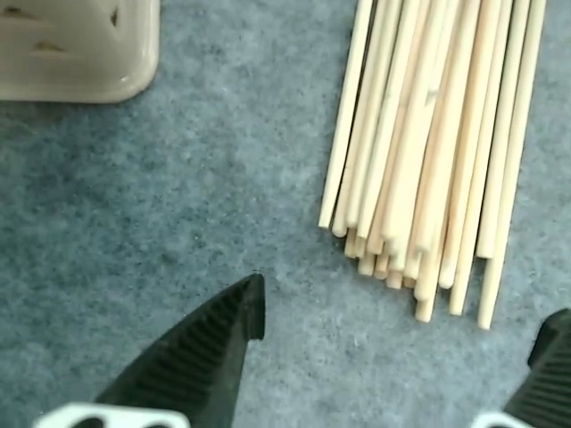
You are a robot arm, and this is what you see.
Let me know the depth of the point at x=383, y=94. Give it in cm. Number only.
14.6

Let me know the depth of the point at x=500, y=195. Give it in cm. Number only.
15.3

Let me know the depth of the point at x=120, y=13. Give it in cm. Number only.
12.9

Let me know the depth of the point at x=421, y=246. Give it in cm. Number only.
13.8

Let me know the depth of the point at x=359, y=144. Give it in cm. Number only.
14.8

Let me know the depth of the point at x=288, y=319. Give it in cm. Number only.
14.3

